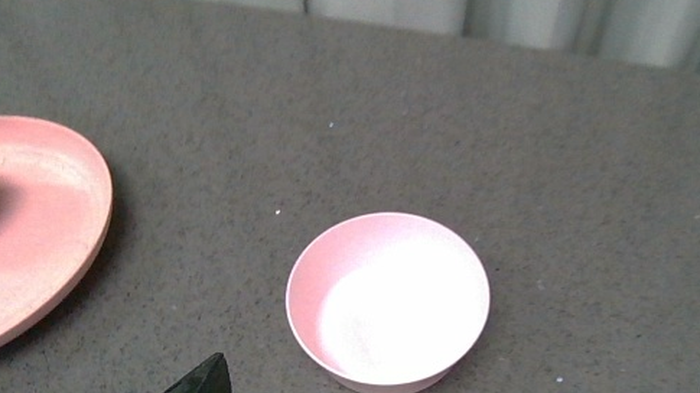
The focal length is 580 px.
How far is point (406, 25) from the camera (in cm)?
60.6
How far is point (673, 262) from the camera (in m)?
0.419
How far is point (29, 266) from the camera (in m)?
0.398
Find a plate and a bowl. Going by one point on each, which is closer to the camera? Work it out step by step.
Plate: at (48, 185), depth ≈ 44.7 cm
Bowl: at (387, 291), depth ≈ 39.4 cm
Compare the depths: 39.4 < 44.7
Closer: bowl
